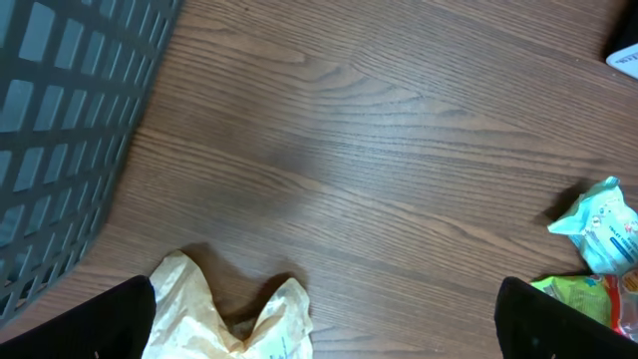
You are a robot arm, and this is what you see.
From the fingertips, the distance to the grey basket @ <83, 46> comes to 20 cm.
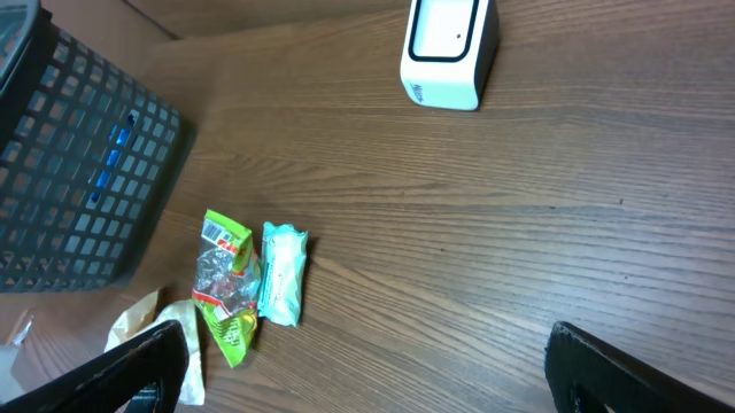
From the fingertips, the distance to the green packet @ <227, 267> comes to 41 cm.
